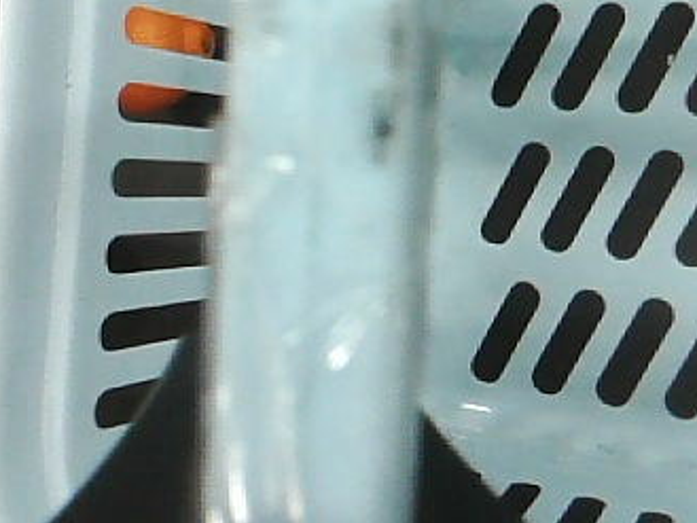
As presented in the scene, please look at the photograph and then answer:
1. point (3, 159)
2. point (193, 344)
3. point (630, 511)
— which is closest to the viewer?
point (193, 344)

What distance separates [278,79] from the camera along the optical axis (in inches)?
2.75

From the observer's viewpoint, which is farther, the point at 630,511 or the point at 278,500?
the point at 630,511

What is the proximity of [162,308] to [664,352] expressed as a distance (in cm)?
13.5

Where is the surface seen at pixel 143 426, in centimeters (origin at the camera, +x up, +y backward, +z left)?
(-1.4, -8.9, 1.7)

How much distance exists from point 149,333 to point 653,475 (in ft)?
0.450

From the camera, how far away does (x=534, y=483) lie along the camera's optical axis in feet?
0.986

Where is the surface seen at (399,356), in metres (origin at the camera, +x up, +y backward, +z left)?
(-0.006, -0.071, -0.003)

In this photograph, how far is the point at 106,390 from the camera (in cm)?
24.2

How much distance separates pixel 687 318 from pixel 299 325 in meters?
0.239

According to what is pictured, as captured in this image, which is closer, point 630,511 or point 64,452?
point 64,452

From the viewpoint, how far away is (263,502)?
0.069 m

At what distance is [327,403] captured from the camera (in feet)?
0.227

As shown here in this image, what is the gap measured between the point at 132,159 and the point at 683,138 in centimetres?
14.9

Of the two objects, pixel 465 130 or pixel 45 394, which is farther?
pixel 465 130

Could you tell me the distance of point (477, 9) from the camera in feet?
1.031

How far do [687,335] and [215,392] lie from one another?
239 mm

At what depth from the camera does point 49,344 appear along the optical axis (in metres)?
0.214

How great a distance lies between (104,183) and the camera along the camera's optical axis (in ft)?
0.758

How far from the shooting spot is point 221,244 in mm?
70

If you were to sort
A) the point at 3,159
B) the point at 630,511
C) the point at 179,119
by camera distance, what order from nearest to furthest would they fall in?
the point at 3,159 → the point at 179,119 → the point at 630,511

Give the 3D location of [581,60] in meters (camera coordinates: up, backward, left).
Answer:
(0.058, -0.302, -0.067)
